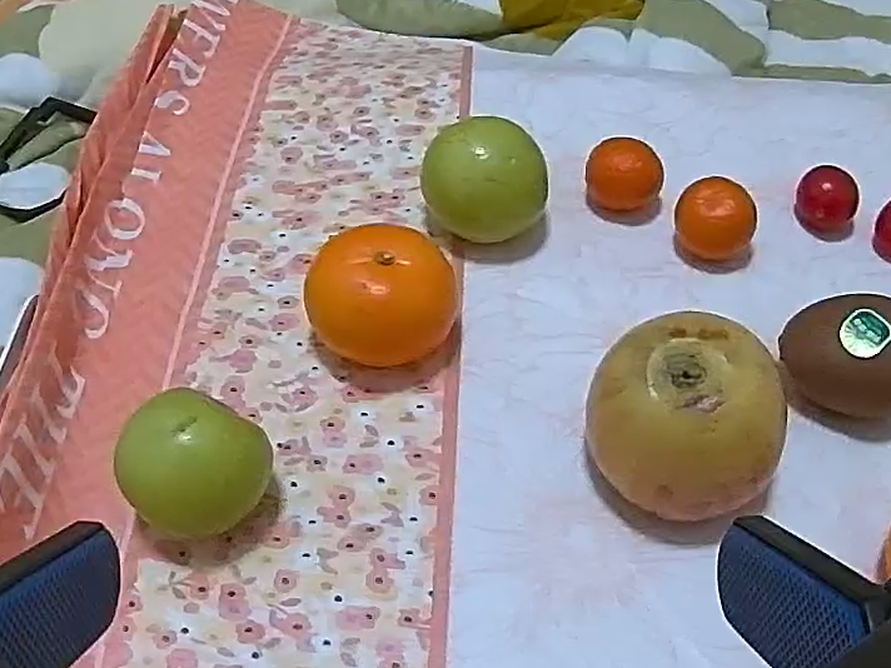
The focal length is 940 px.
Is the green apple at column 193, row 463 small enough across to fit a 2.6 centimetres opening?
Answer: No
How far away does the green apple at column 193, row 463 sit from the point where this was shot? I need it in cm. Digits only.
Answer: 29.2
